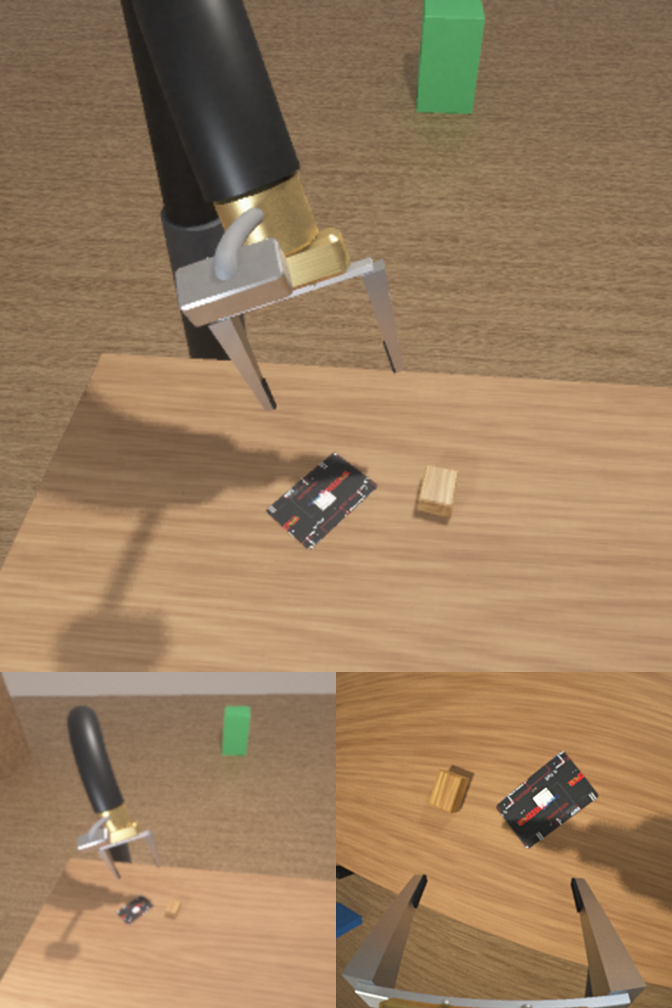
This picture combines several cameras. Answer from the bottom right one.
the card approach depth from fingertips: 8 centimetres
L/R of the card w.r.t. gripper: right
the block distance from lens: 24 centimetres
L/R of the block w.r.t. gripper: left
